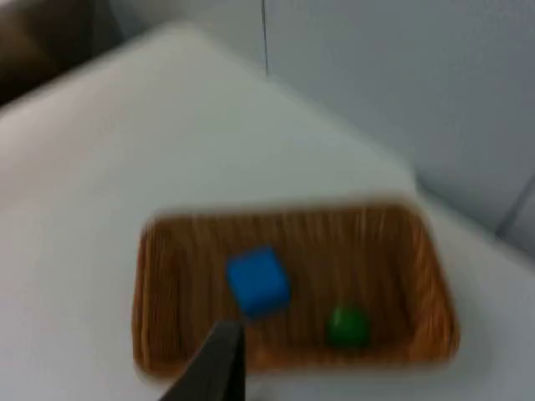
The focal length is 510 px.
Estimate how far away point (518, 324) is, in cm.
52.0
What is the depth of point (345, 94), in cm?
66.1
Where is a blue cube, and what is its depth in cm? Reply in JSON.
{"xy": [257, 279], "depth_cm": 49.0}
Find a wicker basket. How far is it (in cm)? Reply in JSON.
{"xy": [366, 256], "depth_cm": 55.6}
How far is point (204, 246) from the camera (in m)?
0.56
